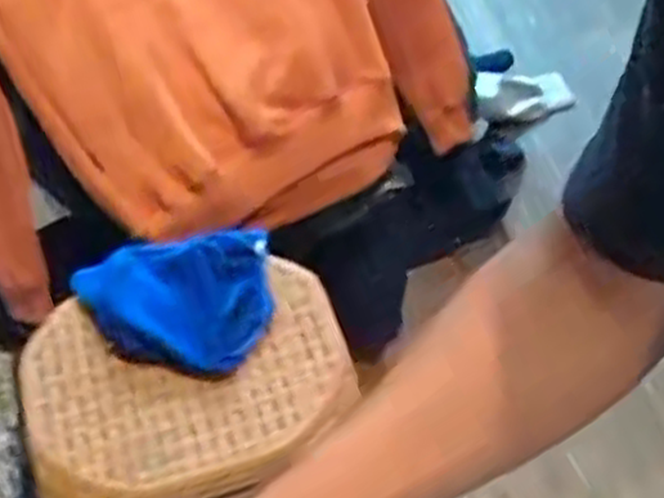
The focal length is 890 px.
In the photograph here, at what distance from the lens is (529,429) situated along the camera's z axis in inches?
18.40

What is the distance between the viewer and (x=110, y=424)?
32.38 inches

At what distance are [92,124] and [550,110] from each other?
92.1 centimetres

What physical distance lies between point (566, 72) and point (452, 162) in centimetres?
40.0

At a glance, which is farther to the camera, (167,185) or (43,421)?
(167,185)

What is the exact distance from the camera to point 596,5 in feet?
5.890

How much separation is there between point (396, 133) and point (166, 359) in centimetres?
45.7

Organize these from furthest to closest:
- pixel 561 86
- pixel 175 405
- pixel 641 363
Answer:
pixel 561 86 > pixel 175 405 > pixel 641 363

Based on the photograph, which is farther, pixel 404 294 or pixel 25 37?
pixel 404 294

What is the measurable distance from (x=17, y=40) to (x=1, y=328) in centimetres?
42.6

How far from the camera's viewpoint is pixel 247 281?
894 mm

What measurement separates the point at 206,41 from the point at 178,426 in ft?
1.595

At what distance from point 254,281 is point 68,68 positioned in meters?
0.371

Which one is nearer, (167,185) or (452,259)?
(167,185)

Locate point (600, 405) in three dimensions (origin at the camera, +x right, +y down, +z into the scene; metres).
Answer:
(0.142, 0.083, 0.468)

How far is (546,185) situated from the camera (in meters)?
1.531

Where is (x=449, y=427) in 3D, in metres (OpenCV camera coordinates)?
(0.062, 0.095, 0.471)

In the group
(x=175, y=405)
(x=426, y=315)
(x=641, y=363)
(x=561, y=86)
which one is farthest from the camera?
(x=561, y=86)

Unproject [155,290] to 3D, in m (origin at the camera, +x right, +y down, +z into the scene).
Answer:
(-0.170, 0.040, 0.865)

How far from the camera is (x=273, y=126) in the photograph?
1049 millimetres

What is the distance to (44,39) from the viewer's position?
1077 mm

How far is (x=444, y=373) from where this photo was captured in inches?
18.80

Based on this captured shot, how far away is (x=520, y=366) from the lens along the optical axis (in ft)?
1.557
